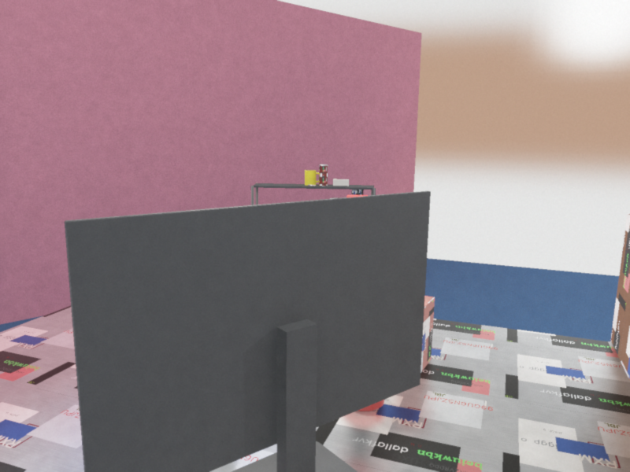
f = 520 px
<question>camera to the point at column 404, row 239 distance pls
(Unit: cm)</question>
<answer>89.0cm</answer>
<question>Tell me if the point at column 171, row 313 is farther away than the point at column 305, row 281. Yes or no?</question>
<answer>no</answer>
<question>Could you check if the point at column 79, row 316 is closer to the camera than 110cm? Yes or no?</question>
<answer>yes</answer>
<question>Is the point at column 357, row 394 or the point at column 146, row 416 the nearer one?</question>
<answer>the point at column 146, row 416</answer>
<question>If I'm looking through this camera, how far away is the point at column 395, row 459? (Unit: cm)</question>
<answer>90.9cm</answer>
